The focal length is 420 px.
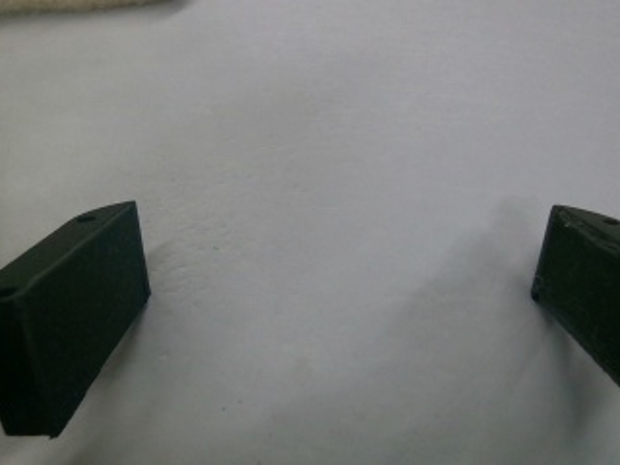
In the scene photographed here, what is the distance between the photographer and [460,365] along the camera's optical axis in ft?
0.31

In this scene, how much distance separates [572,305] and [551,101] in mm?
76

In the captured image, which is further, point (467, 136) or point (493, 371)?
point (467, 136)

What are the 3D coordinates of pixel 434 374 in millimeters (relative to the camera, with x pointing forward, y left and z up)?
(93, -28, -32)

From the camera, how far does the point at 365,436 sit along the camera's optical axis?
0.09 meters

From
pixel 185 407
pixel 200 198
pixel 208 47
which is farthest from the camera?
pixel 208 47

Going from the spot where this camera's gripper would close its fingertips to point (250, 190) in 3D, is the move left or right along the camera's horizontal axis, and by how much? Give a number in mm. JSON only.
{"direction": "left", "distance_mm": 26}

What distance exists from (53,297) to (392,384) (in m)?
0.07

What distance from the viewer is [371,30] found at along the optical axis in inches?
5.34

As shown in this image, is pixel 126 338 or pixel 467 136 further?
pixel 467 136

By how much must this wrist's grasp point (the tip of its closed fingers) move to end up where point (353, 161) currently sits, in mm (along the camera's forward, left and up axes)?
(4, -1, 21)

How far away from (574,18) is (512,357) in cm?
11.9

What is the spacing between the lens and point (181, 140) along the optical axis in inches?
4.58

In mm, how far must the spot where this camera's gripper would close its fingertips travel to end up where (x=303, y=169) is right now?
23

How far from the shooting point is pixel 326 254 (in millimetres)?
104

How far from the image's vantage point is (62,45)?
0.425 feet

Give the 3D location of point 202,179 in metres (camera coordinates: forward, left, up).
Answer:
(0.112, 0.028, 0.014)

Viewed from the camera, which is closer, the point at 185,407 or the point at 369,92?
the point at 185,407

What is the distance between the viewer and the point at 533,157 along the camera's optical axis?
11.7 centimetres

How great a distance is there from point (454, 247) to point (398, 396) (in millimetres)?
39

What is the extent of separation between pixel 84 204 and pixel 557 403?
122 mm

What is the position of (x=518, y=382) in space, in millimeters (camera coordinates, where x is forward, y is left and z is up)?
(92, -46, -33)

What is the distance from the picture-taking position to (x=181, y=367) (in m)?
0.09

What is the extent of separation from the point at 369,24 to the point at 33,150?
107 mm

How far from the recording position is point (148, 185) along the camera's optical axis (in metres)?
0.11

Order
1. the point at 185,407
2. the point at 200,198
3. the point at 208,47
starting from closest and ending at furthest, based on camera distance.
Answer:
the point at 185,407 → the point at 200,198 → the point at 208,47

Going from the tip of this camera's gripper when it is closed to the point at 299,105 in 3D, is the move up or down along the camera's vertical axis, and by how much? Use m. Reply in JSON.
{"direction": "up", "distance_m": 0.039}
